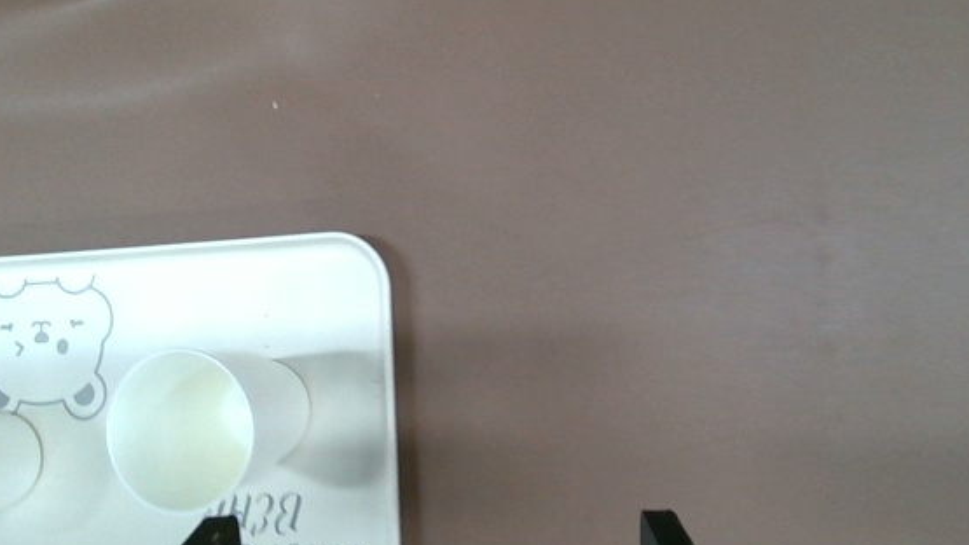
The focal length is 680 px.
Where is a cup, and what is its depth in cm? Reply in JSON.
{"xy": [196, 420], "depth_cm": 39.2}
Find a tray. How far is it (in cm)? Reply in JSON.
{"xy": [301, 301], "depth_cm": 39.0}
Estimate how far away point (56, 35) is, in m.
0.435
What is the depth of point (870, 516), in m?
0.331
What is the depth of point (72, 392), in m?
0.416
